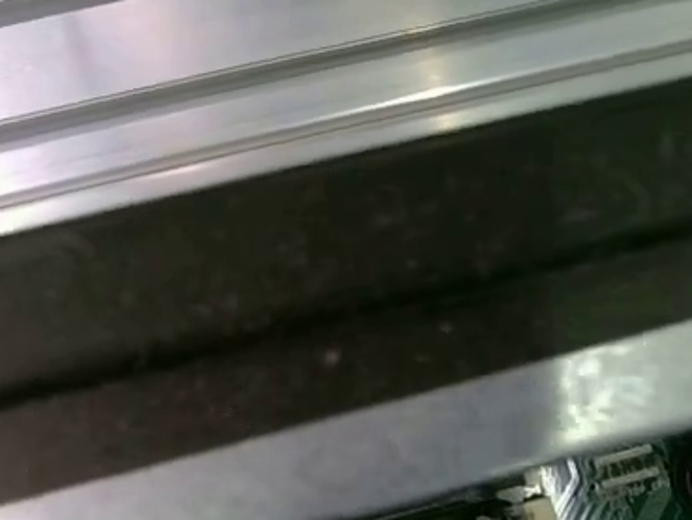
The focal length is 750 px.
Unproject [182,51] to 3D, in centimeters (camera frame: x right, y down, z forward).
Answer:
(-4.9, -6.2, 22.6)

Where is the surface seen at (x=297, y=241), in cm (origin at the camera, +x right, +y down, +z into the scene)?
(-0.3, -0.1, 3.8)

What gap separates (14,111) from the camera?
216 millimetres

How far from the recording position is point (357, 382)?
0.039 metres

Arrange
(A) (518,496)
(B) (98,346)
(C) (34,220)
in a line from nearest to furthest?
(B) (98,346) → (A) (518,496) → (C) (34,220)

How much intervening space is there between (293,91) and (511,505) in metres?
0.132

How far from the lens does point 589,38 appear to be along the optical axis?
0.240m

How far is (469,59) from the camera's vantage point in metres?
0.235

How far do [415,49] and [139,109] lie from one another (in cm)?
8.5

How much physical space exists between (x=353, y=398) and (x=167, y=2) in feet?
0.708

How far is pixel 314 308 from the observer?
38 millimetres

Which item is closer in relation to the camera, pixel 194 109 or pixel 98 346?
pixel 98 346

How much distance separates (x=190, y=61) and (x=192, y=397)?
0.666 feet

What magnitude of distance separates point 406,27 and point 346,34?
0.019 metres

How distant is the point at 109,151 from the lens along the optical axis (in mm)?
217

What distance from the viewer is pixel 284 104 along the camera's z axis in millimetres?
226

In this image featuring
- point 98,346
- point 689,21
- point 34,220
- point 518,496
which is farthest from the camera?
point 689,21

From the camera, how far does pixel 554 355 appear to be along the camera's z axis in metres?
0.040

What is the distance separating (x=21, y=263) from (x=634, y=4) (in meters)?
0.246

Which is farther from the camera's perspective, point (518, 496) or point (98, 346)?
point (518, 496)

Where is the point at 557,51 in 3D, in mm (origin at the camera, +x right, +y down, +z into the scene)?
(64, -63, 238)

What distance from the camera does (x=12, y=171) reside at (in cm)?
21.2

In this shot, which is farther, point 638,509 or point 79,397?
point 638,509
